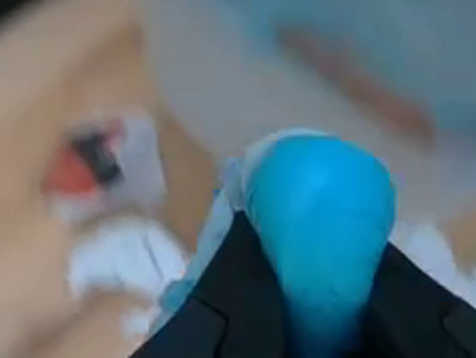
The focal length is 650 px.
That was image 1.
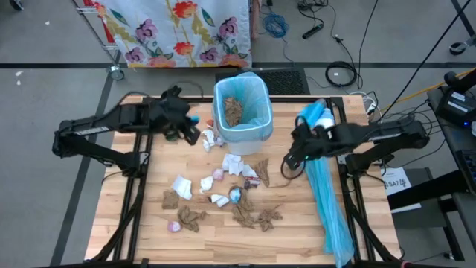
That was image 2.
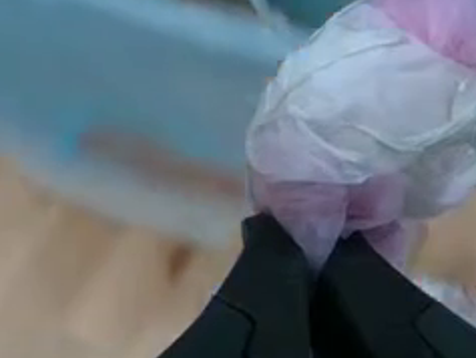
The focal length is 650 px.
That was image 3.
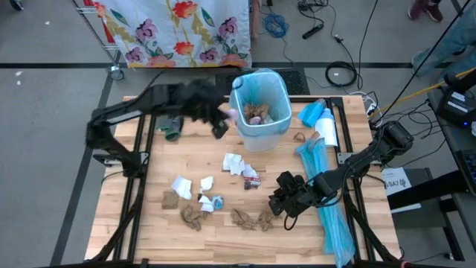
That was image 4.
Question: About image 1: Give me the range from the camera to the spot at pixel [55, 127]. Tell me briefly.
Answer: Around 41.5 cm.

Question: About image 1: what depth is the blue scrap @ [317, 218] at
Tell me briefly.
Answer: I'd say 8.3 cm.

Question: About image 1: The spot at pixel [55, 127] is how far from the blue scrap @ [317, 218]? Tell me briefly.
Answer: My estimate is 35.7 cm.

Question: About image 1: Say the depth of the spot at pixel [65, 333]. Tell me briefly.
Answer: Estimated at 37.1 cm.

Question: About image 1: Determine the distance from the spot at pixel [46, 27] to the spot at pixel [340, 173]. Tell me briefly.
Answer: It comes to 39.4 cm.

